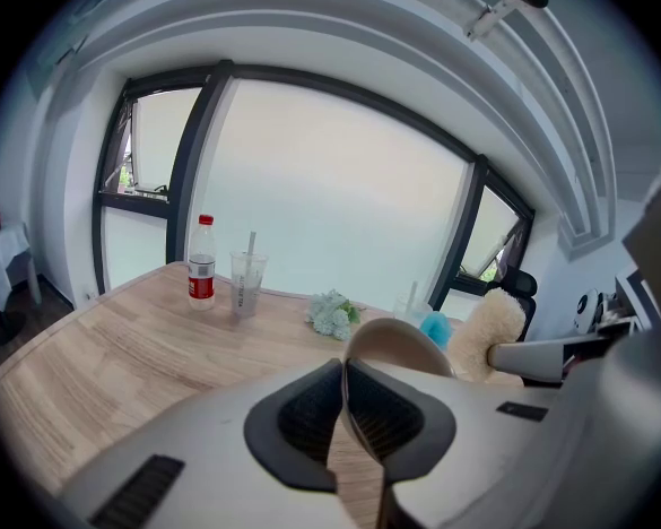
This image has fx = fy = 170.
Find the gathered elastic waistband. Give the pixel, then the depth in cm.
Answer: not visible
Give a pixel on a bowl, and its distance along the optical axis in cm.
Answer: x=396, y=343, 14 cm
